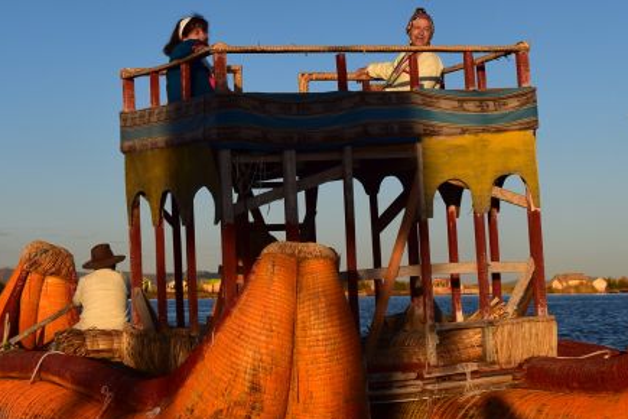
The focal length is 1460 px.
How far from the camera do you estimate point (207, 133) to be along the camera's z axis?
1870cm

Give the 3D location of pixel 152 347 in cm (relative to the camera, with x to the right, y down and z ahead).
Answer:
(-230, 195, 2088)

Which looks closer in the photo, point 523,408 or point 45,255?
point 523,408

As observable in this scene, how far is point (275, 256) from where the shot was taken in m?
15.8

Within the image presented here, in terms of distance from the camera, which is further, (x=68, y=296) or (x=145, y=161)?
(x=68, y=296)

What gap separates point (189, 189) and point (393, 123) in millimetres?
2906

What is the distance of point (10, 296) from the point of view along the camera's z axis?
2576cm

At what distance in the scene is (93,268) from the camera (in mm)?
22460

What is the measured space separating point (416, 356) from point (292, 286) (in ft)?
13.0

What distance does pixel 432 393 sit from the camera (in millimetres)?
19225

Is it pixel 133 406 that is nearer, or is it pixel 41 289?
pixel 133 406

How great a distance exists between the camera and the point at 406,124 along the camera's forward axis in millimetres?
19417

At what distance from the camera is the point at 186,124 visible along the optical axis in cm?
1960

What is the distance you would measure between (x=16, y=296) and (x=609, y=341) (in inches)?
1475

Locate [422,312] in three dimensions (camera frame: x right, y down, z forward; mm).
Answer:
(1495, 1420, 20226)

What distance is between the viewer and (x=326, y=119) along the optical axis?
1913 cm

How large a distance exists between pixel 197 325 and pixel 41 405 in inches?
98.3

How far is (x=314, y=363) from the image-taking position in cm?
1587

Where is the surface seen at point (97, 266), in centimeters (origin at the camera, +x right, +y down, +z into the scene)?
(-332, 87, 2243)

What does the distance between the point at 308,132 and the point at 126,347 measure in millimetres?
4857

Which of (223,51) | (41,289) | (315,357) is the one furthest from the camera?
(41,289)

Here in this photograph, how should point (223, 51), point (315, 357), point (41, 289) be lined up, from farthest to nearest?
point (41, 289) > point (223, 51) > point (315, 357)

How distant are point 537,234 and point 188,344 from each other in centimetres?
502
